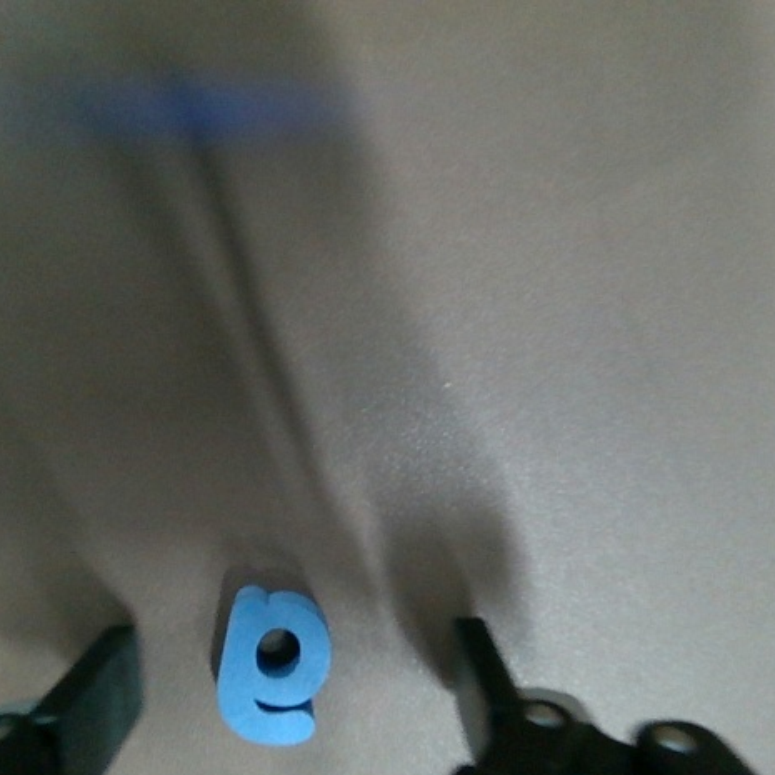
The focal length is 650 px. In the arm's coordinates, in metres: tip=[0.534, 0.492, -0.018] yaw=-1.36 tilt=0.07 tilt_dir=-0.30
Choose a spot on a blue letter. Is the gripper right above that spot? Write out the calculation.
Blue letter: at (270, 660)
Spot straight below the gripper: (297, 637)
Error right in the image: about -0.006 m
Error up in the image: about 0.001 m
Image right, in the arm's axes = (cos(yaw), sin(yaw)) = (cos(-1.36), sin(-1.36)) = (0.209, -0.978)
Image up, in the arm's axes = (-sin(yaw), cos(yaw)) = (0.978, 0.209)
Move = error right * image right + error up * image up = -0.006 * (0.209, -0.978) + 0.001 * (0.978, 0.209) = (0.000, 0.006) m
New position = tip + move = (0.534, 0.492) + (0.000, 0.006) = (0.534, 0.498) m
Distance to move = sqrt(0.000^2 + 0.006^2) = 0.006 m
Lined up (within 0.02 m)? 0.006 < 0.02, so yes
